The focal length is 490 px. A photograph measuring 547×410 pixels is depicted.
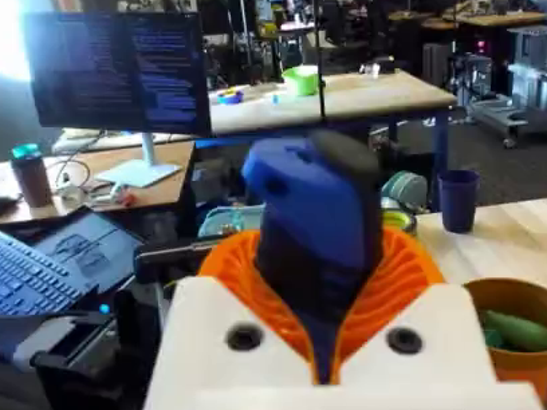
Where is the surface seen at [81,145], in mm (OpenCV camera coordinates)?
(-746, -233, 1970)

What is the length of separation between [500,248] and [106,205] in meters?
1.05

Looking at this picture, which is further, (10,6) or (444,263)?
(10,6)

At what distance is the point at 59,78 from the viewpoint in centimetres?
150.0

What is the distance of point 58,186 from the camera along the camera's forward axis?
61.50 inches

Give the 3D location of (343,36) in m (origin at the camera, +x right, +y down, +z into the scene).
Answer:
(0.710, -1.696, 4.884)

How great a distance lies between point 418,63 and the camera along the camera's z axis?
176.45 inches

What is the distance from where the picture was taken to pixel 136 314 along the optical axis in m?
0.33

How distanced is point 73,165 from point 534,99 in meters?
3.52

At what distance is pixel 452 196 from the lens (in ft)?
2.74

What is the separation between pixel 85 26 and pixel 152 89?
9.81 inches

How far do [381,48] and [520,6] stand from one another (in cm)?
125.1

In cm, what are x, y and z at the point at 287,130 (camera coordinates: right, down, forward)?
(6.0, -31.0, 204.1)

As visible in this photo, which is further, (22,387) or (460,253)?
(460,253)

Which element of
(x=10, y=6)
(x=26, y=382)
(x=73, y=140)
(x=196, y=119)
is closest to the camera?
(x=26, y=382)

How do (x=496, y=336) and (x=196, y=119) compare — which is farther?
(x=196, y=119)

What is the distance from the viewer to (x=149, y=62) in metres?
1.37

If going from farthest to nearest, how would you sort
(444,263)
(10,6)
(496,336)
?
(10,6) > (444,263) > (496,336)

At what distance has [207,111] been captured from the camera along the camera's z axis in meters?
1.38

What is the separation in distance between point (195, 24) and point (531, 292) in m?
1.06

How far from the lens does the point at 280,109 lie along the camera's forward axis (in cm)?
221.2

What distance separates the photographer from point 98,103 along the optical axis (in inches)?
58.74

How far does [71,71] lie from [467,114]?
11.618 feet
